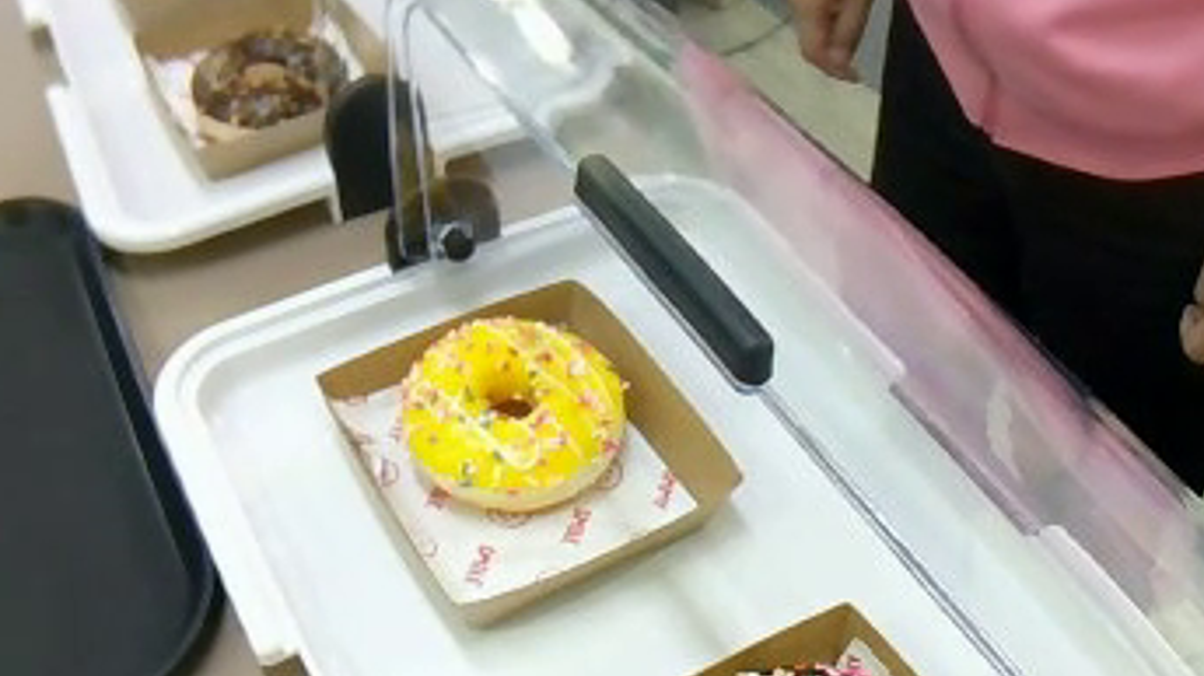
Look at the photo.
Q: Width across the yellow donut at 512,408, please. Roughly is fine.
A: 4 inches
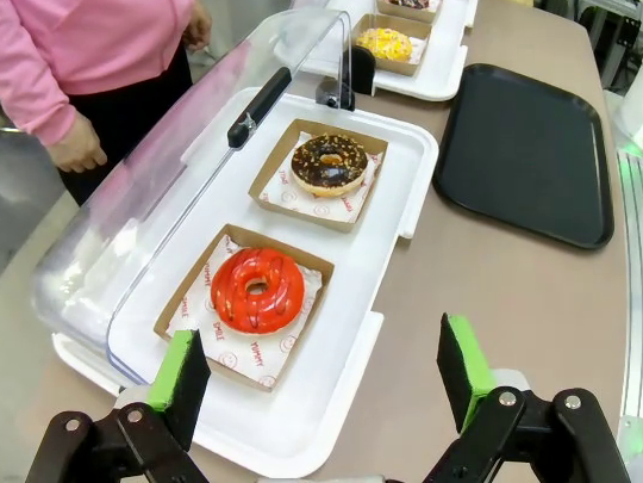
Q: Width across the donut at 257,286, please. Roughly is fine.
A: 4 inches
